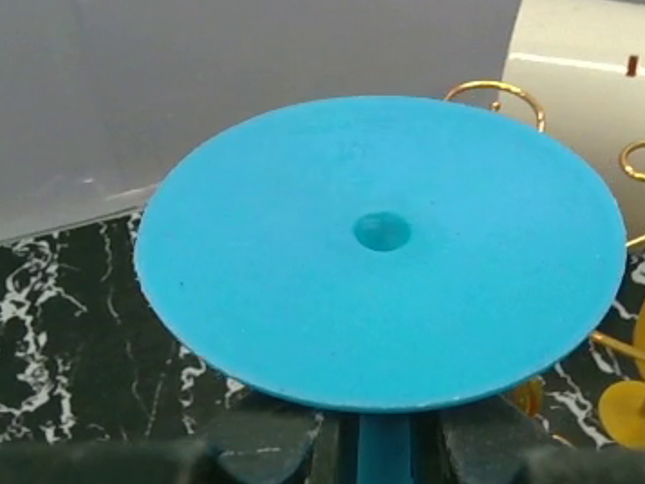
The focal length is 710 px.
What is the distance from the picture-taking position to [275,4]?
73.2cm

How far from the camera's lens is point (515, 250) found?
10.2 centimetres

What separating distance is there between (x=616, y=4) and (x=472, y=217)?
627mm

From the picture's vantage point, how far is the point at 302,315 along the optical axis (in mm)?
96

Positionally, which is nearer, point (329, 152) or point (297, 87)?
point (329, 152)

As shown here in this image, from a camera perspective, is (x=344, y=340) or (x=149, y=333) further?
(x=149, y=333)

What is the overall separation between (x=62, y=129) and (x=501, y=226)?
71.4cm

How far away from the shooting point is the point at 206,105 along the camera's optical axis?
78.7 cm

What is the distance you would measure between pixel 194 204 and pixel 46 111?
67.6 centimetres

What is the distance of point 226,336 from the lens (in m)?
0.094

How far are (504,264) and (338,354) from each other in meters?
0.028

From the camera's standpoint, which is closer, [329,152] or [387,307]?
[387,307]

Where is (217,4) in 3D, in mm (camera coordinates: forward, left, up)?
(712, 103, 236)

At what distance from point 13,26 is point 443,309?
670 mm

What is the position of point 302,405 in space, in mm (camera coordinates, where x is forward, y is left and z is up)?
(91, 2, -21)

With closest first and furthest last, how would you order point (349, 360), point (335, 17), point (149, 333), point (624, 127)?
point (349, 360)
point (624, 127)
point (149, 333)
point (335, 17)

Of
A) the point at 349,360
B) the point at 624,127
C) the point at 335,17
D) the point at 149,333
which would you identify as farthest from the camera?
the point at 335,17

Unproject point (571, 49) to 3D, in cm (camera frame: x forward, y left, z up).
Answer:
(59.4, -21.7, 16.7)

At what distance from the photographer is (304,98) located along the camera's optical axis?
0.823 metres

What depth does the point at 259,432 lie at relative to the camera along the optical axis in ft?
0.274

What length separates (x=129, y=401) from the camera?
0.646 metres

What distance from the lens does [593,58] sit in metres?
0.587
